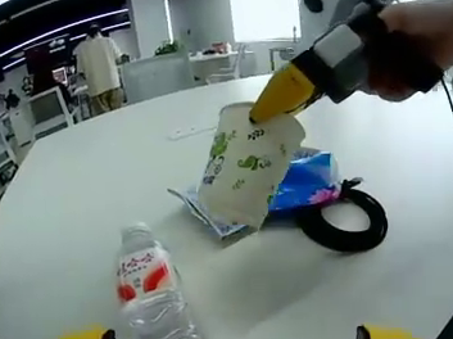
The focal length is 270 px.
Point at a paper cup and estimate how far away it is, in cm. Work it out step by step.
Location: (250, 156)
Edges: (230, 223), (263, 123)
Span in pixels = √((263 − 230)² + (223 − 123)²) = 105 px
Physical span ≈ 7.5 cm
Distance = focal length × physical span / span in pixels = 270 × 7.5 / 105 = 19.3 cm
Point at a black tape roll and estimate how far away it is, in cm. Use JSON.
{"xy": [343, 240], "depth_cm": 26.0}
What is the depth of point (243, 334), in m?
0.20
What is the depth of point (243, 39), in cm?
391.1
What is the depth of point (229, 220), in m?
0.20
